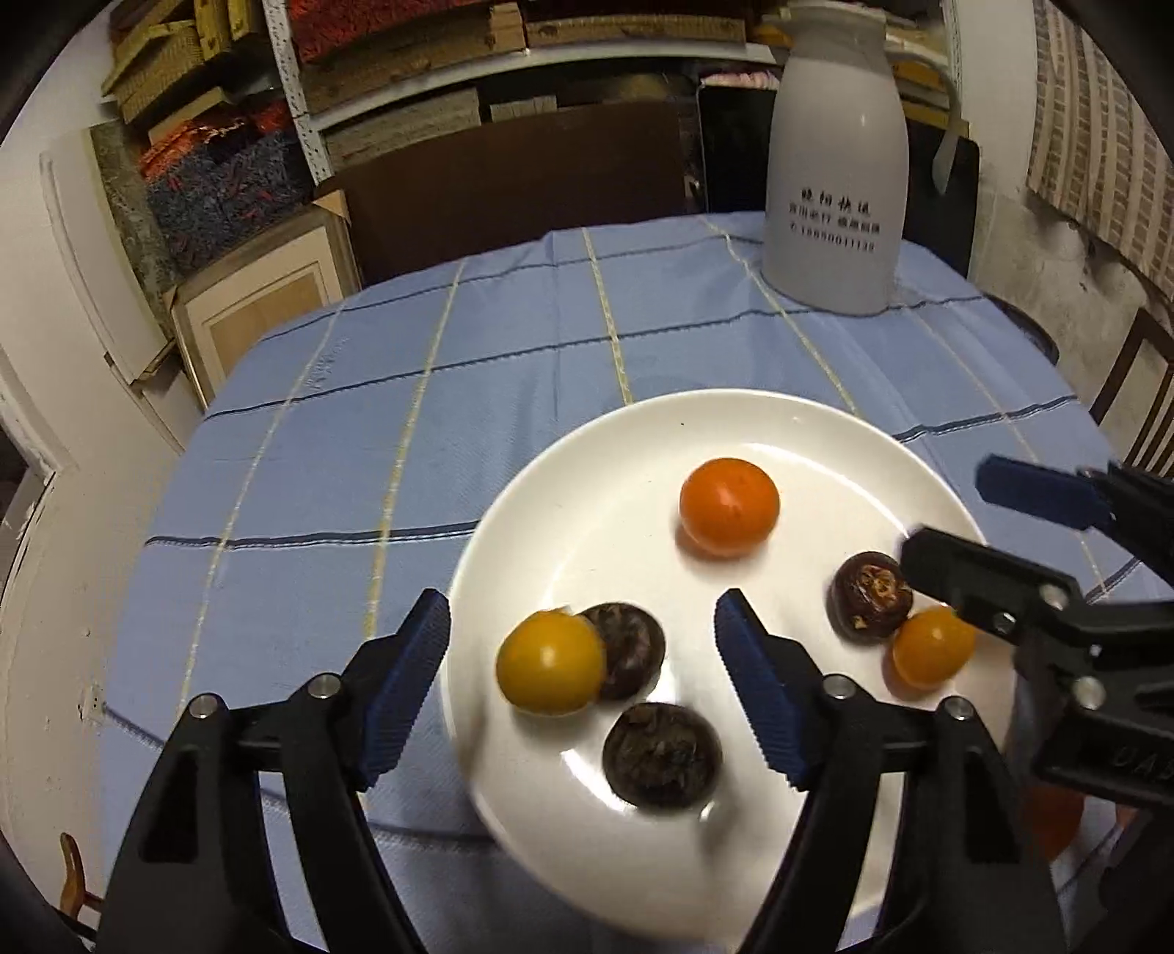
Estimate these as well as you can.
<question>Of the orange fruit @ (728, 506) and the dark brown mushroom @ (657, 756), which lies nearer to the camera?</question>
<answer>the dark brown mushroom</answer>
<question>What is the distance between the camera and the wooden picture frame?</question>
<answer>86.4 centimeters</answer>
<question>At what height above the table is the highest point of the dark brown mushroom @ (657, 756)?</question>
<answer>3.7 centimeters</answer>
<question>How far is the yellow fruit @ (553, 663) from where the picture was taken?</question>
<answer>13.3 centimeters</answer>
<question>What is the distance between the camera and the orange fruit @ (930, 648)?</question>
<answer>13.1 centimeters</answer>
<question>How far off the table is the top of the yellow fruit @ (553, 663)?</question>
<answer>6.2 centimeters</answer>
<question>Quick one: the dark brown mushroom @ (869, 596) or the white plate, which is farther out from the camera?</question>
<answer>the white plate</answer>
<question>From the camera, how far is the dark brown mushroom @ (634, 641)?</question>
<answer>16.1 centimeters</answer>
